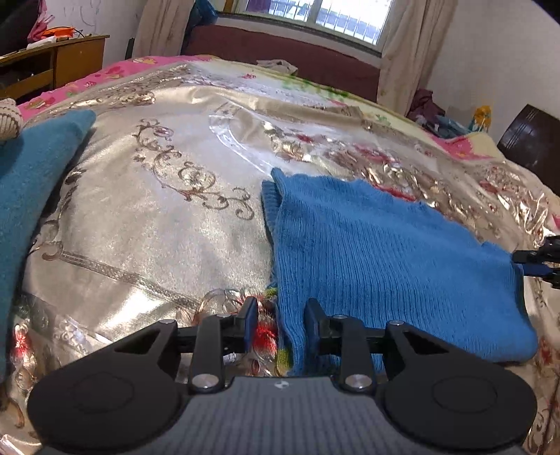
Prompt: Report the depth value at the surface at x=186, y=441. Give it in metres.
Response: 0.039

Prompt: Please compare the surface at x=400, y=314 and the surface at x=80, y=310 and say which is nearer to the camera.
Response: surface at x=80, y=310

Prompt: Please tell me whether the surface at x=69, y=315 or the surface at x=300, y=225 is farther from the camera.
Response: surface at x=300, y=225

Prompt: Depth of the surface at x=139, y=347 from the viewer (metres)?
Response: 0.075

